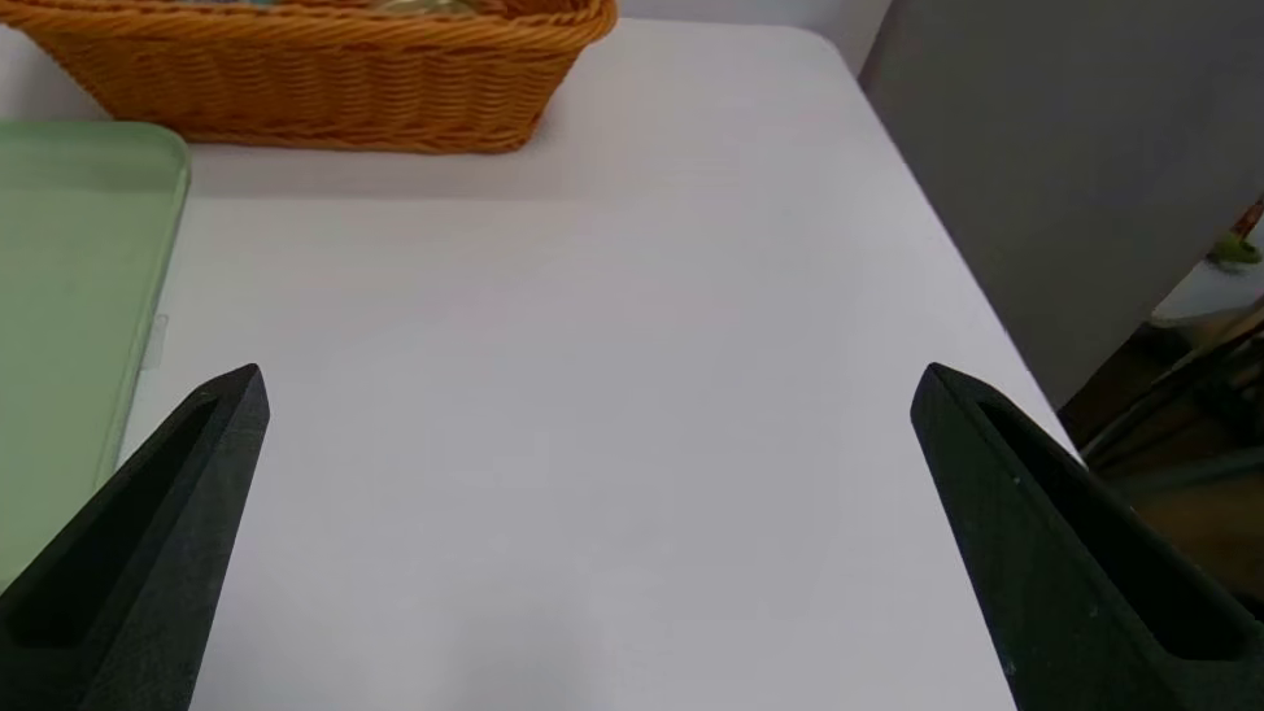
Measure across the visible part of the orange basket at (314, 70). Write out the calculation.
True size ~ 24.4 cm
Edges: (49, 54), (578, 54)
Size in the image = 578 - 49 = 529 px
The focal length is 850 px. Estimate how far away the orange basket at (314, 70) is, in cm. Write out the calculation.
Depth = focal length * true size / size in the image = 850 * 24.4 / 529 = 39.2 cm
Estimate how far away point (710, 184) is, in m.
0.450
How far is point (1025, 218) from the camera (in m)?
0.747
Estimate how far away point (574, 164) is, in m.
0.450
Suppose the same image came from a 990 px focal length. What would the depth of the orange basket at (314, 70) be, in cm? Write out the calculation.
Depth = focal length * true size / size in the image = 990 * 24.4 / 529 = 45.7 cm
